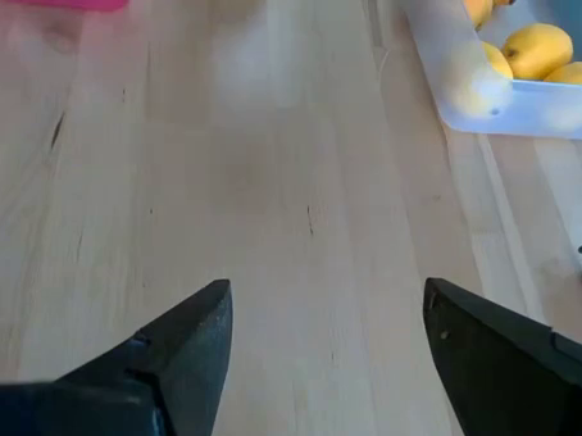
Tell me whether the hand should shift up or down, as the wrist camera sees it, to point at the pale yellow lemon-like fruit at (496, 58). Up.
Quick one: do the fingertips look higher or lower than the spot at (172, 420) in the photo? Higher.
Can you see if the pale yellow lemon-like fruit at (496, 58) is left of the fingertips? No.
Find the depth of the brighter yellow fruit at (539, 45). 354 millimetres.
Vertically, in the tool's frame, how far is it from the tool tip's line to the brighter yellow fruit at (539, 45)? 78 millimetres up.
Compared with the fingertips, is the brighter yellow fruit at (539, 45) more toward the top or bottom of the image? Top.
